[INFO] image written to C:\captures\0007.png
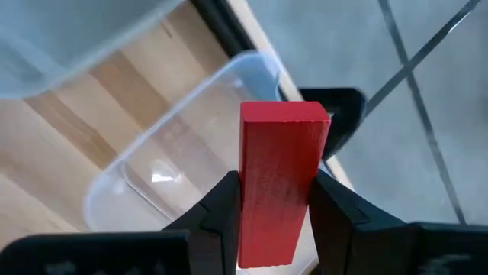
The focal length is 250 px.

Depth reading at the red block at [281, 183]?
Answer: around 0.093 meters
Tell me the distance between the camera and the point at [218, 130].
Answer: around 0.233 meters
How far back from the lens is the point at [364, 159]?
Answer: around 1.476 meters
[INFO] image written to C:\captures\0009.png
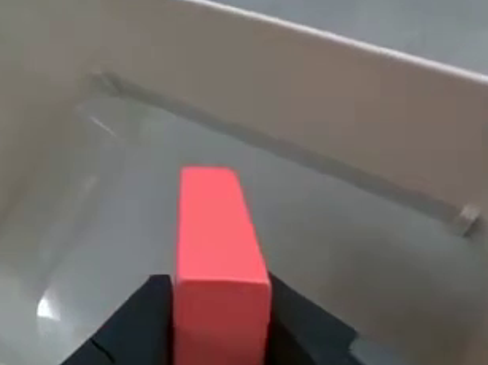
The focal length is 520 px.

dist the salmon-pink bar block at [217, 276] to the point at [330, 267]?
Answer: around 0.109 meters
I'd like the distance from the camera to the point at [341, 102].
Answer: around 0.146 meters
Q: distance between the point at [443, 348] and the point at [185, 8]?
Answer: around 0.129 meters
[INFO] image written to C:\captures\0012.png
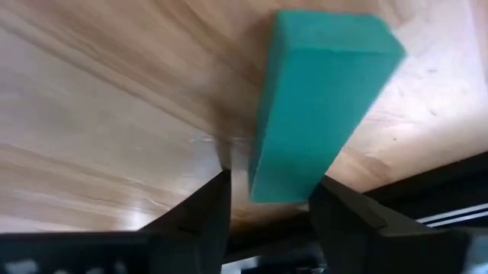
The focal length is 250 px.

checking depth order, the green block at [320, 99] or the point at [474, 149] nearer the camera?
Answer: the green block at [320, 99]
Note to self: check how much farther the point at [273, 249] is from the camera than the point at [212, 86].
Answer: around 0.074 meters
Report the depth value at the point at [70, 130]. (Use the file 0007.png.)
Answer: around 0.183 meters
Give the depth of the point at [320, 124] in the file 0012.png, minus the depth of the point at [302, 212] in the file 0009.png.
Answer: -0.129 meters
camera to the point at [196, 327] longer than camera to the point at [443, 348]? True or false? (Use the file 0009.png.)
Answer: false
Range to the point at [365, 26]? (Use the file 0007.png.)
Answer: around 1.350 meters
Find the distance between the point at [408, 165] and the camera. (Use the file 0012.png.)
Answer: around 0.111 meters
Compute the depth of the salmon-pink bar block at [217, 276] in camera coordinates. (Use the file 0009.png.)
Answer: around 0.082 meters
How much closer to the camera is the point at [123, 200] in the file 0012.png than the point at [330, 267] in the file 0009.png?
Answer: 0.056 meters
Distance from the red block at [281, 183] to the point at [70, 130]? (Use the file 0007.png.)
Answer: around 0.172 meters
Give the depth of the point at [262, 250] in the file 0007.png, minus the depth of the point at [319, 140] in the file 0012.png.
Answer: 0.045 meters
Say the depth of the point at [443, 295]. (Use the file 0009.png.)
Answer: around 0.174 meters
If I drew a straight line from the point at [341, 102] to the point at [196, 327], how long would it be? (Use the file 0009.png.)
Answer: around 0.084 meters
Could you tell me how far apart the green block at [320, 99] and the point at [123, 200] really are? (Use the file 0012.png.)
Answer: around 0.117 meters
